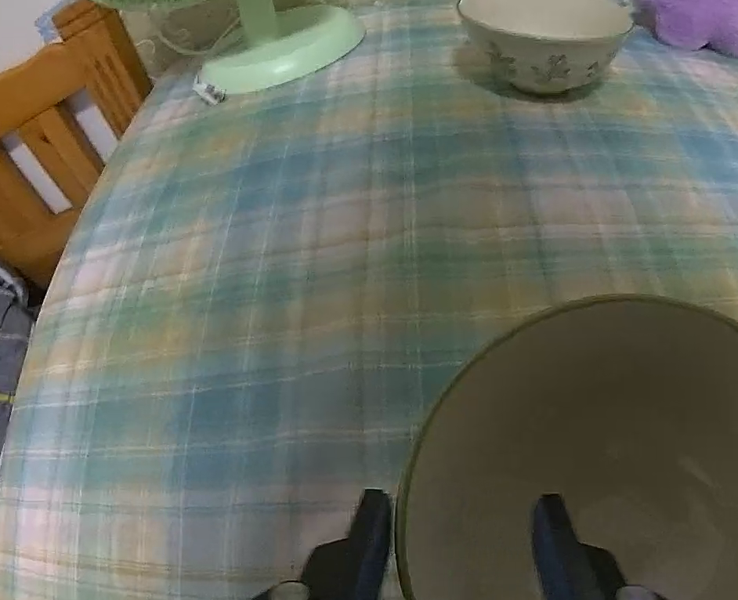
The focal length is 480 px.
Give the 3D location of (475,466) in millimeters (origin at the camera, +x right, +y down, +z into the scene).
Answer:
(28, 44, 121)

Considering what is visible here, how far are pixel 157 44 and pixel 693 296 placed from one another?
641 millimetres

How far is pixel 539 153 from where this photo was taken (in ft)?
0.95

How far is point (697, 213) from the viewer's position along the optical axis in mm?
243

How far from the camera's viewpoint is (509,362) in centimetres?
12.7

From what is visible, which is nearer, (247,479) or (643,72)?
(247,479)

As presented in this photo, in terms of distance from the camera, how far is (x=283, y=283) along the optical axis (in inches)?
10.38

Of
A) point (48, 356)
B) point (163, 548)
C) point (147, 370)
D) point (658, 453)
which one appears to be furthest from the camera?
point (48, 356)

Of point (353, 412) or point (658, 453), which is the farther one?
point (353, 412)

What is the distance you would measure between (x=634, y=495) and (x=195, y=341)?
224mm

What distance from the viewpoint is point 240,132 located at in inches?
14.48

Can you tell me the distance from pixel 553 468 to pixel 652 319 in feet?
0.18

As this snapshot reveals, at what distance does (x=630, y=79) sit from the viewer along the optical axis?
1.103 ft

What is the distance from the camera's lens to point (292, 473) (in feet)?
0.66

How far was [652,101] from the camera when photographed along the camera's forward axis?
0.32m

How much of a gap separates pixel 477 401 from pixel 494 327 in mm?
104

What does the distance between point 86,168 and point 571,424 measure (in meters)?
0.76

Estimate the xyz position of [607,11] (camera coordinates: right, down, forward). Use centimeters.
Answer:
(16.6, -23.3, 29.1)

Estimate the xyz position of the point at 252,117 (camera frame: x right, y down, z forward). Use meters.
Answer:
(-0.101, -0.154, 0.379)

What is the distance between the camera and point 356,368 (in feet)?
0.74

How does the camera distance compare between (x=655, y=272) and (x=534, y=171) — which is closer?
(x=655, y=272)

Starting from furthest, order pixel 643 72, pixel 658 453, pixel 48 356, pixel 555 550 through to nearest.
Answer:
pixel 643 72, pixel 48 356, pixel 658 453, pixel 555 550

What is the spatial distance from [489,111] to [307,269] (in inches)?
7.00
